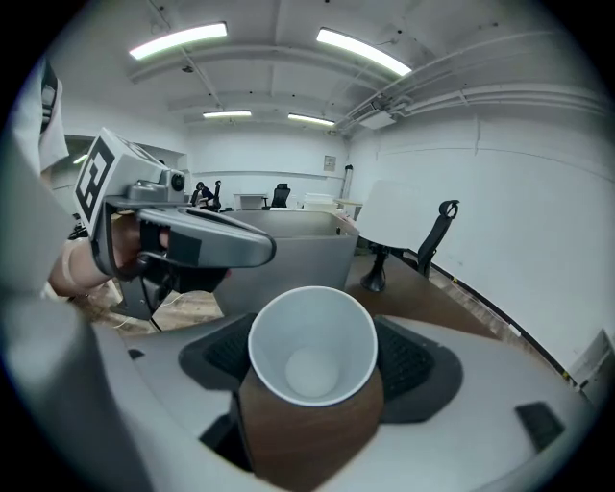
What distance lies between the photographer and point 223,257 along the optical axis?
9.7 cm

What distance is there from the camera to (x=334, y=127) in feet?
13.266

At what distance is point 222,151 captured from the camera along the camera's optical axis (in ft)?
12.282

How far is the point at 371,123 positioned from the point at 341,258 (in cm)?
420.4

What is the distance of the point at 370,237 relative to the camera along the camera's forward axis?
1.244 feet

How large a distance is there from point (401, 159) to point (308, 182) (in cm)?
315.4

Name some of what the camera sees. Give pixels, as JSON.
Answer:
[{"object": "cup", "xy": [311, 346]}]

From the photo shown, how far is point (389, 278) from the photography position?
55.5 cm

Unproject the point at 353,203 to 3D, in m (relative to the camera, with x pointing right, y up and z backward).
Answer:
(0.983, 1.079, -3.526)

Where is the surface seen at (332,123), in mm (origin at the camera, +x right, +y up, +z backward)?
(466, 3234, -3147)

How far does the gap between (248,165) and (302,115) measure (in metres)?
2.366

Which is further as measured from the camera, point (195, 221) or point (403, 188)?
point (403, 188)

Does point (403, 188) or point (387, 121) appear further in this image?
point (387, 121)

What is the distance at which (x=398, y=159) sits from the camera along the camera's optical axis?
2.795m

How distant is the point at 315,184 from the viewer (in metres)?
5.075

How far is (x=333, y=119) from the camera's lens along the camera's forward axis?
3.519m

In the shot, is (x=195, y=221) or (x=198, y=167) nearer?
(x=195, y=221)

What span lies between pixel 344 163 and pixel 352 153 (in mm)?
509
